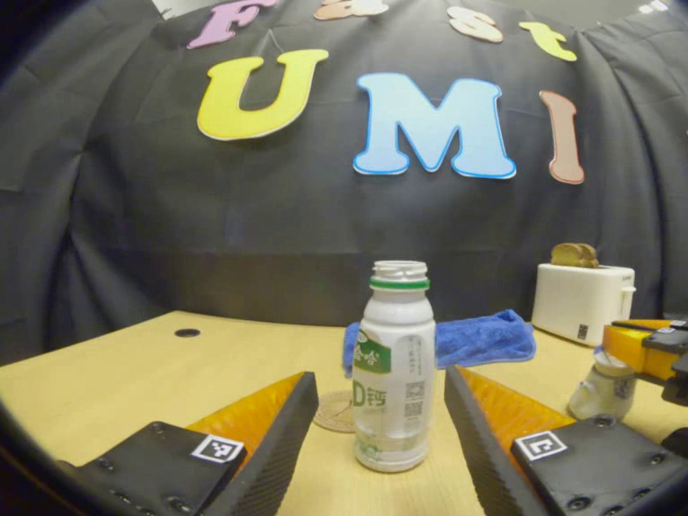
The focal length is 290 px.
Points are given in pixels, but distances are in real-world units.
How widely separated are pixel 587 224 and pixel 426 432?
29.32 inches

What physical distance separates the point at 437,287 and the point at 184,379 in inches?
19.89

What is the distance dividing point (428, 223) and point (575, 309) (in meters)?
0.36

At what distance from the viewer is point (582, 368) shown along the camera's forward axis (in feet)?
0.96

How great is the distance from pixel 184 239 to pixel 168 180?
0.17 meters

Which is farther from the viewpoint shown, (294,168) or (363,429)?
(294,168)

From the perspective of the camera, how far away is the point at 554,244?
557mm

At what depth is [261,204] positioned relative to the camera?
0.57 meters

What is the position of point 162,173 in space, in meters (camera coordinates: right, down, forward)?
(-0.455, -0.225, 0.569)

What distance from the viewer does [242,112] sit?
0.55 meters

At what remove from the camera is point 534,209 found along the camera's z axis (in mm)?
549

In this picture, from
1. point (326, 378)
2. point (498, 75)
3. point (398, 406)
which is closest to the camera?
point (398, 406)

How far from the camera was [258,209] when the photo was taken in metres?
0.57

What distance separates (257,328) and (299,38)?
2.703ft

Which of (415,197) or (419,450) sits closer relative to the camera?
(419,450)

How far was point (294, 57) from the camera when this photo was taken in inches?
21.07

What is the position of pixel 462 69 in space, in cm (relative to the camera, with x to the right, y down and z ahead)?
(28.6, -54.0, 52.0)

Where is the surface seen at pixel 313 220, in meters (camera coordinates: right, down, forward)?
(-0.062, -0.084, 0.565)

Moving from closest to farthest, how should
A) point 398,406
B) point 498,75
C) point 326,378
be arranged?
point 398,406, point 326,378, point 498,75

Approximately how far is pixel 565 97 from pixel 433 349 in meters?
0.91

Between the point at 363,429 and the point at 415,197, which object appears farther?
the point at 415,197

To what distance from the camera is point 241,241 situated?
578mm

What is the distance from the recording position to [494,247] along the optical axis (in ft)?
1.83
